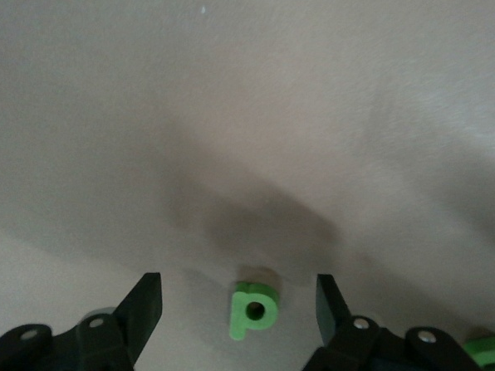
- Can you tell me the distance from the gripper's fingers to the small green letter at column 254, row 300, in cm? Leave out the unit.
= 1
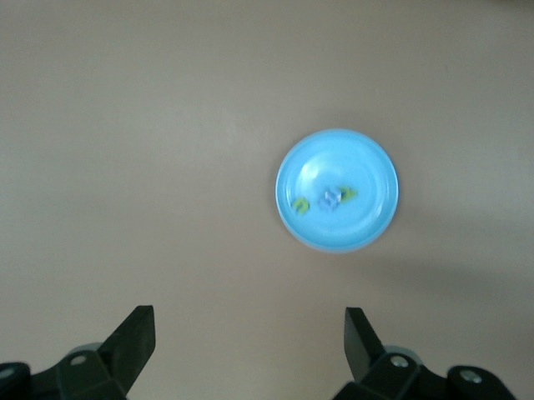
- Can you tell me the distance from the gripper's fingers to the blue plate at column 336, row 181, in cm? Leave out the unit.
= 42
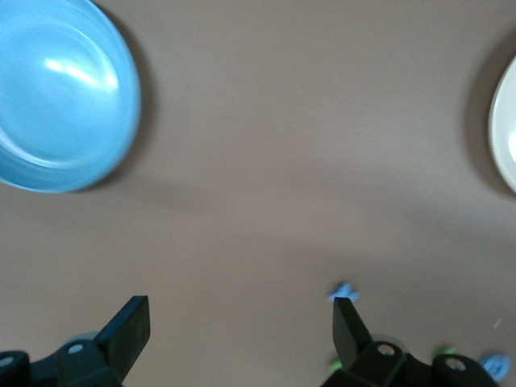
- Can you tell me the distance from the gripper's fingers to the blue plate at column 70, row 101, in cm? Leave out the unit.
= 28
